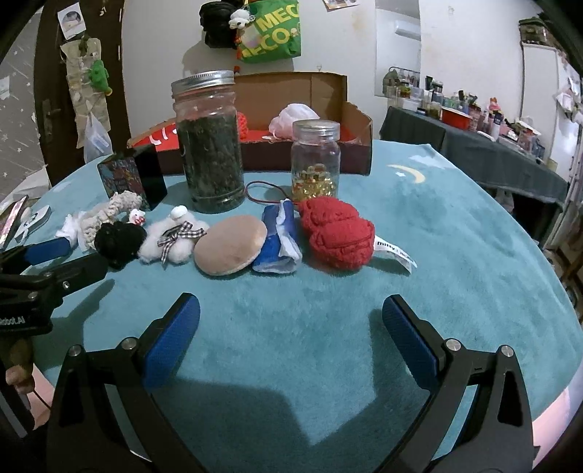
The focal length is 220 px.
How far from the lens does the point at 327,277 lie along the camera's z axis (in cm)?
13.9

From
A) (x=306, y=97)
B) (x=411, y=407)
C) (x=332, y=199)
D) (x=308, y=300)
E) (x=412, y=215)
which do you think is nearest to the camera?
(x=411, y=407)

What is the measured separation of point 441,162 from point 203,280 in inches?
16.98

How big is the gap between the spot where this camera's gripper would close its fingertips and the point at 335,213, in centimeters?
6.0

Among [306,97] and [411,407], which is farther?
[306,97]

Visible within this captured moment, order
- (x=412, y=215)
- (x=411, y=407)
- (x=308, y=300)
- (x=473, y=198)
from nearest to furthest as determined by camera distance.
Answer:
(x=411, y=407)
(x=308, y=300)
(x=412, y=215)
(x=473, y=198)

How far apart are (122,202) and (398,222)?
257 mm

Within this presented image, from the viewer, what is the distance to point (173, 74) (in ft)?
3.473

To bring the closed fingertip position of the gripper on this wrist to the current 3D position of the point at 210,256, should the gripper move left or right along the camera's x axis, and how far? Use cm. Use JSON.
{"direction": "left", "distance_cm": 5.3}

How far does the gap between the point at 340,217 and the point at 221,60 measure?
1413 millimetres

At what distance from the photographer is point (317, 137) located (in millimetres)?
163

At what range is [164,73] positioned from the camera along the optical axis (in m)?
1.046

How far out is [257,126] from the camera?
478mm

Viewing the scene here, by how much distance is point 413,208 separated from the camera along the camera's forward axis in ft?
0.674

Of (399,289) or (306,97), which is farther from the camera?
(306,97)

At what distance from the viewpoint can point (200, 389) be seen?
8.0 cm

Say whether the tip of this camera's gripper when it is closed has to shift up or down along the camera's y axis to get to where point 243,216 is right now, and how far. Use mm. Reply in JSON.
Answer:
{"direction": "up", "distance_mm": 48}

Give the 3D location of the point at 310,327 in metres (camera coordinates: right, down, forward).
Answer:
(0.011, 0.050, 0.110)

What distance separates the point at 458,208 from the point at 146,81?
5.912 ft

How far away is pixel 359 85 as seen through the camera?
1059mm

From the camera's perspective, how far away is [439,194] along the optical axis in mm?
235

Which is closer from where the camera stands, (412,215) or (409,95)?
(412,215)

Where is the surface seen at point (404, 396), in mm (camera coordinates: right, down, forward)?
(53, 76, 74)

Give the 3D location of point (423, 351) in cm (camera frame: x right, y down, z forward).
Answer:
(4.9, 4.4, 6.3)

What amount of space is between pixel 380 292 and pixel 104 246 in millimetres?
195

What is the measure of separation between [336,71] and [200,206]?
4.142 feet

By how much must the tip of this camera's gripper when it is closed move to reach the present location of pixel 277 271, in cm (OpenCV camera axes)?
(-0.9, -1.1, 1.1)
